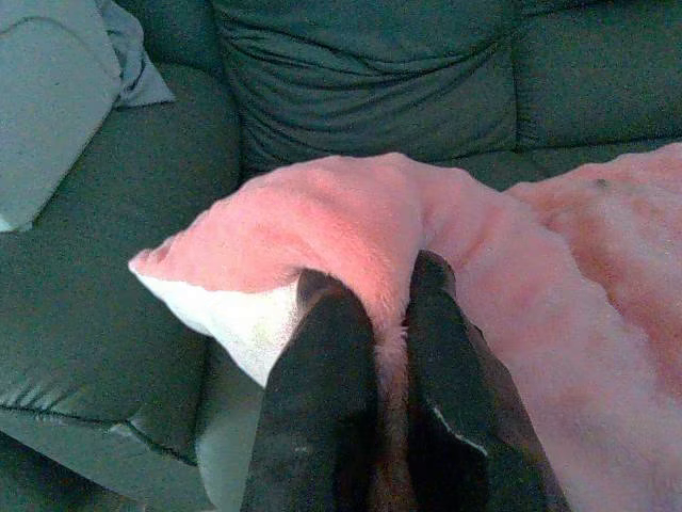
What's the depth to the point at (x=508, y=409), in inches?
2.3 inches
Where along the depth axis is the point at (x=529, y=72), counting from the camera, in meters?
0.764 meters
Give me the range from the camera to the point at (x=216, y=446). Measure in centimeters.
39.7 centimeters
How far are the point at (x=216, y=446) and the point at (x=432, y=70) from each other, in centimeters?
62.3 centimeters
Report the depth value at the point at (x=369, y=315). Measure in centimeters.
7.1 centimeters
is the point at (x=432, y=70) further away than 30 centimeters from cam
yes
